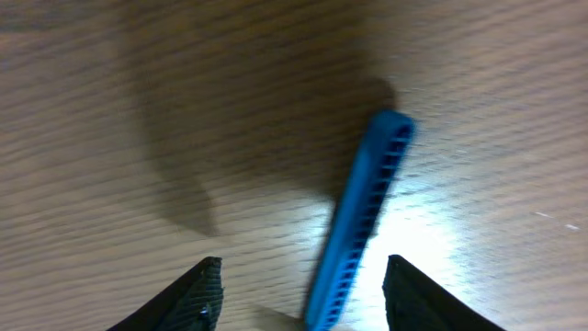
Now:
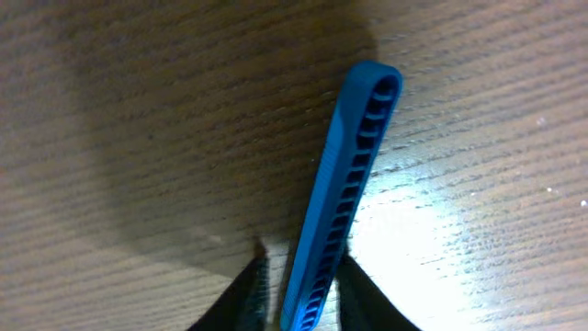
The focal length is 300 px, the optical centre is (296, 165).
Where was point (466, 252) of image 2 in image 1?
[468, 264]
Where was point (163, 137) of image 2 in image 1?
[221, 161]
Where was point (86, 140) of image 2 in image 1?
[161, 161]
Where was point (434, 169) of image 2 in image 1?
[441, 194]
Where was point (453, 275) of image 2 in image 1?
[456, 284]
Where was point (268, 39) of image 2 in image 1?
[309, 90]
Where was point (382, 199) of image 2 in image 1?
[396, 217]
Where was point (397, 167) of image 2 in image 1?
[409, 191]
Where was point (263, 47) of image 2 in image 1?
[305, 95]
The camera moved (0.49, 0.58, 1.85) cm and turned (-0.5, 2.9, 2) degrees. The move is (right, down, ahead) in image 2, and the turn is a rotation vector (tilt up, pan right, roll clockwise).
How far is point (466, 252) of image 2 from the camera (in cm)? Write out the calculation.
Same point in image 1: (468, 264)
Lens distortion: small
Without the rotation = (468, 264) rotated by (0.5, -2.9, -2) degrees = (451, 253)
Parallax in x = 451 - 466 = -15 px
Pixels from centre = 451 - 296 = 155 px
Depth = (focal length × move right - pixels from centre × move ahead) / parallax = (300 × 0.49 - 155 × 1.85) / (-15) = (147 - 286.75) / (-15) = -139.75 / (-15) = 9.3 cm
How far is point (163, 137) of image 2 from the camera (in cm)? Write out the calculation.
Same point in image 1: (221, 161)
Lens distortion: small
Without the rotation = (221, 161) rotated by (0.5, -2.9, -2) degrees = (204, 161)
Parallax in x = 204 - 163 = 41 px
Pixels from centre = 204 - 296 = -92 px
Depth = (focal length × move right - pixels from centre × move ahead) / parallax = (300 × 0.49 - (-92) × 1.85) / 41 = (147 - (-170.2)) / 41 = 317.2 / 41 = 7.7 cm
